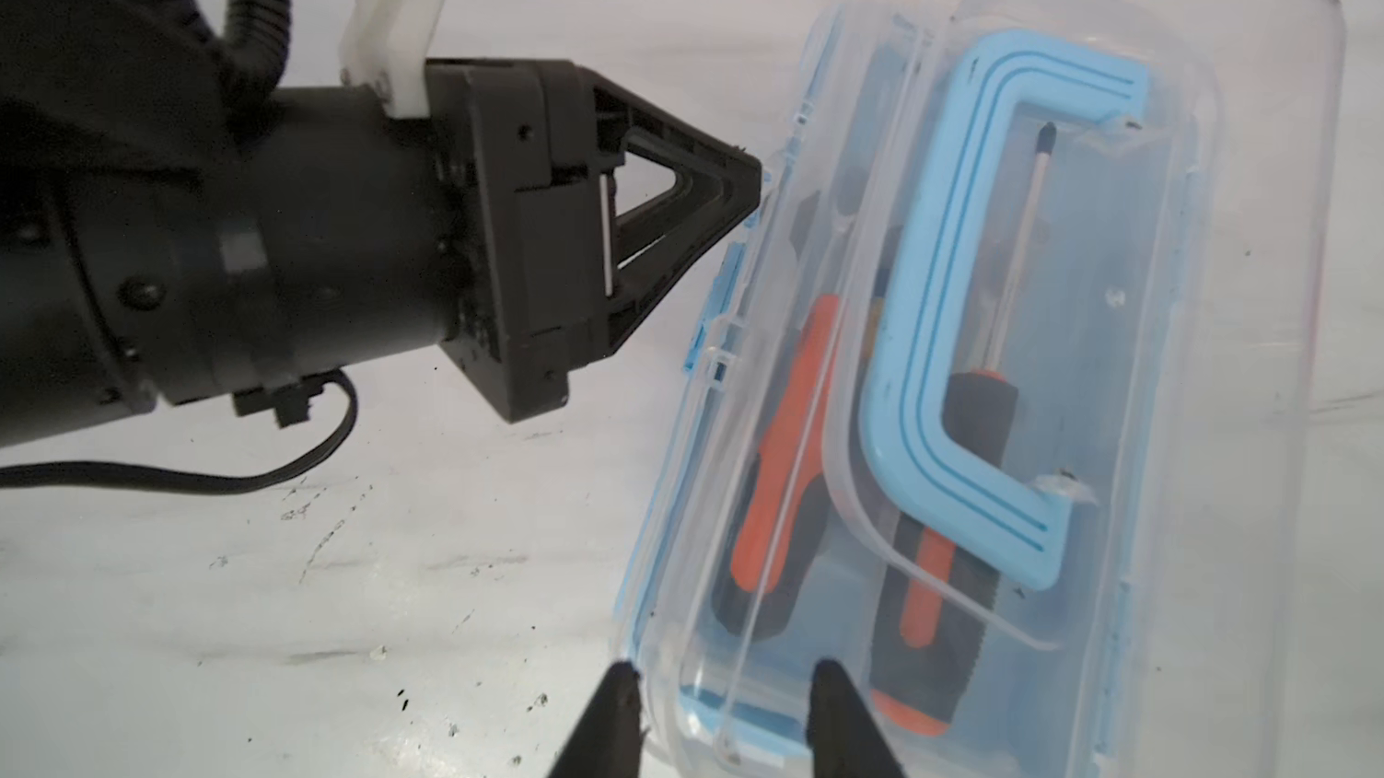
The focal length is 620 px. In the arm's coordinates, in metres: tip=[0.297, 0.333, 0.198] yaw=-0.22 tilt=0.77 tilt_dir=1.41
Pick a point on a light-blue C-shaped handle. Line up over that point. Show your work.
Light-blue C-shaped handle: at (910, 307)
Where the gripper would land: (733, 608)
Error right in the image ≈ 0.043 m
Error up in the image ≈ 0.070 m
Image right, in the arm's axes = (cos(yaw), sin(yaw)) = (cos(-0.22), sin(-0.22)) = (0.976, -0.218)
Image up, in the arm's axes = (-sin(yaw), cos(yaw)) = (0.218, 0.976)
Move = error right × image right + error up × image up = 0.043 × (0.976, -0.218) + 0.070 × (0.218, 0.976) = (0.057, 0.059) m
New position = tip + move = (0.297, 0.333) + (0.057, 0.059) = (0.354, 0.392) m
Distance to move = √(0.057² + 0.059²) = 0.082 m
Lined up before the move (within 0.02 m)? 0.082 ≥ 0.02, so no
